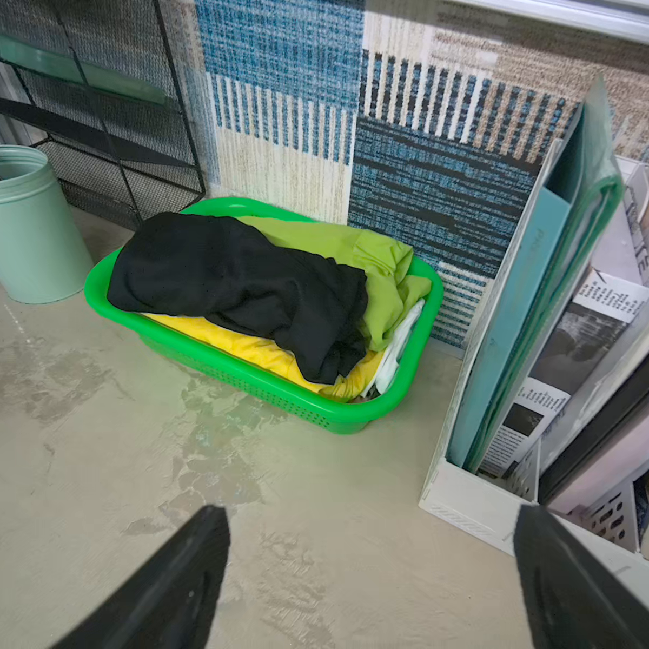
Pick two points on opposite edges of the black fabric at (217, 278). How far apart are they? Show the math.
Physical span ≈ 25.3 cm
Edge pixels: (126, 244), (360, 333)
Span in the image = √((360 - 126)² + (333 - 244)²) = 250 px
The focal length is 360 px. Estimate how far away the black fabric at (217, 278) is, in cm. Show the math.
Depth = focal length × physical span / span in the image = 360 × 25.3 / 250 = 36.4 cm
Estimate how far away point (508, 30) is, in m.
0.341
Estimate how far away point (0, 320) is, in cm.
46.6
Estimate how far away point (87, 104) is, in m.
0.563
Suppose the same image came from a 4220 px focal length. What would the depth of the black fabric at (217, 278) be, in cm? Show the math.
Depth = focal length × physical span / span in the image = 4220 × 25.3 / 250 = 427.1 cm
